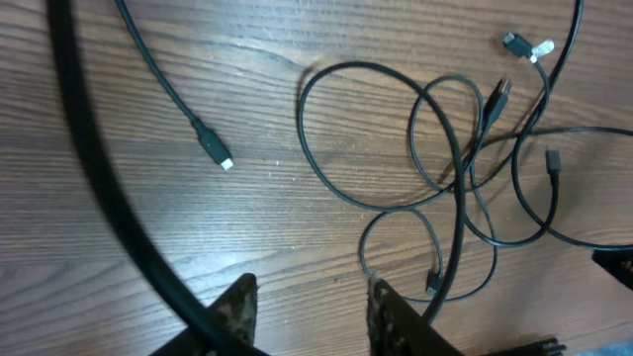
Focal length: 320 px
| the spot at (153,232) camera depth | 9 in. |
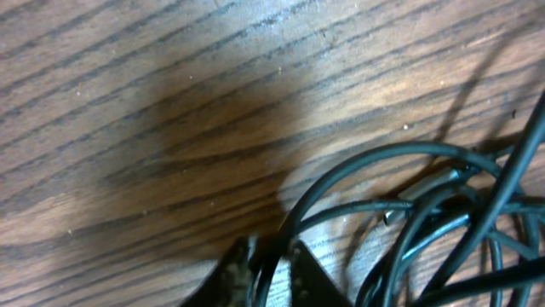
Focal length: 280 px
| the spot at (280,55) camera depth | 3 in. |
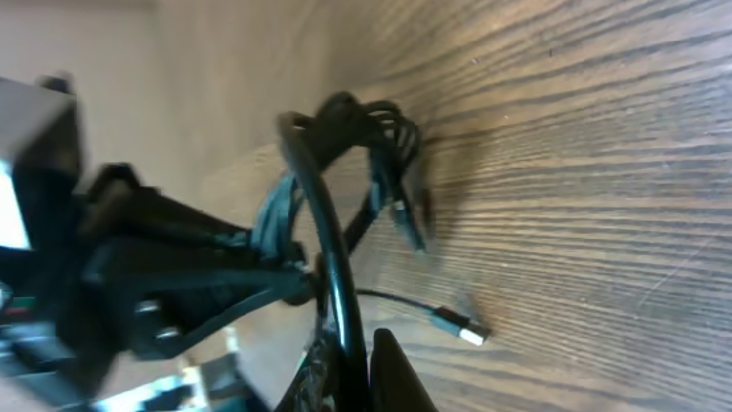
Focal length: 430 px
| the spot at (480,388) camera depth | 10 in. |
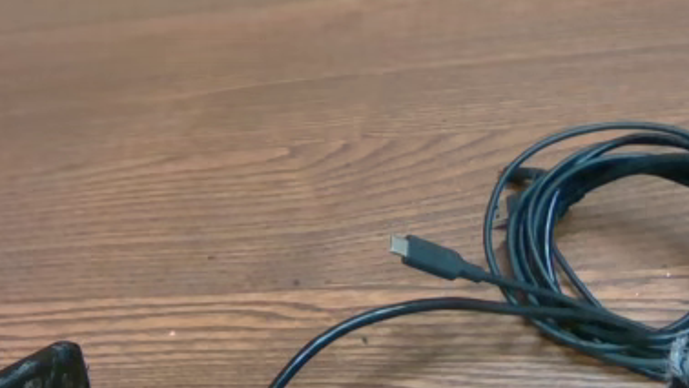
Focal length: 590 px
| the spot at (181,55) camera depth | 21 in. |
